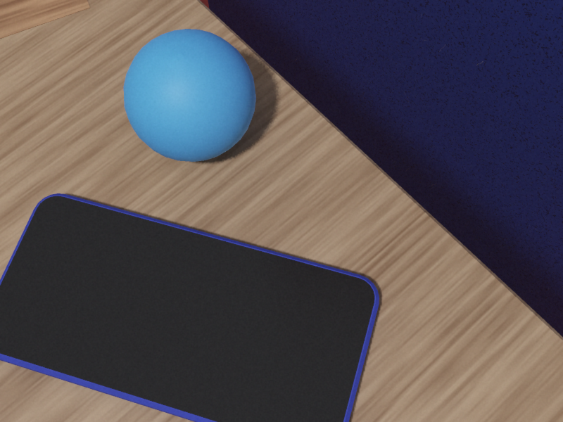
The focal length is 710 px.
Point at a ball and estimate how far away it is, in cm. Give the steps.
Location: (189, 95)
Endpoints: (190, 29), (190, 161)
Apparent size = 161 − 29 = 132 px
Physical size ≈ 5.4 cm
Depth = focal length × physical size / apparent size = 710 × 5.4 / 132 = 29.0 cm
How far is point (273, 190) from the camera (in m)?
0.319
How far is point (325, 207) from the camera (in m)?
0.315
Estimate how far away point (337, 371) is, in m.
0.278
